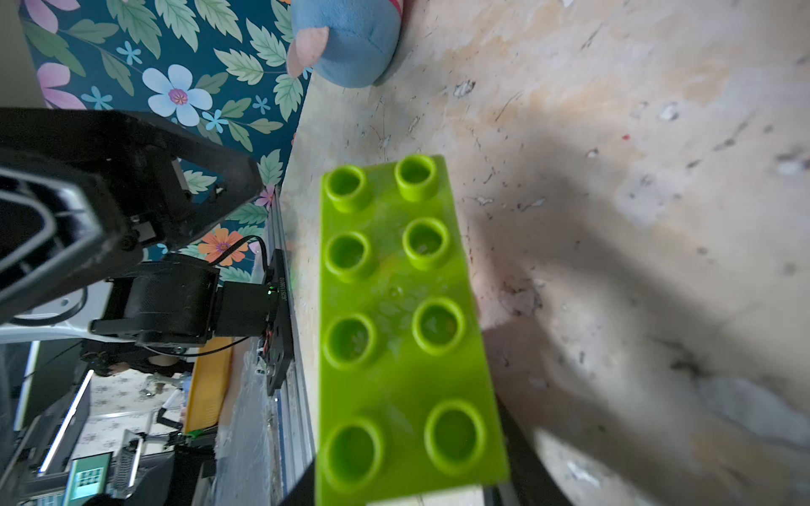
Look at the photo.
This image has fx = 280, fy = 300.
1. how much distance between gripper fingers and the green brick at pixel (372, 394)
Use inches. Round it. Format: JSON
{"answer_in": 2}
